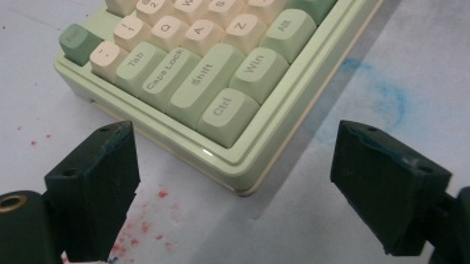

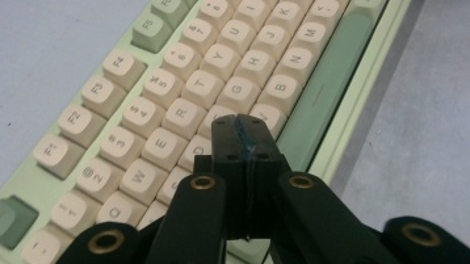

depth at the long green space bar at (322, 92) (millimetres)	136
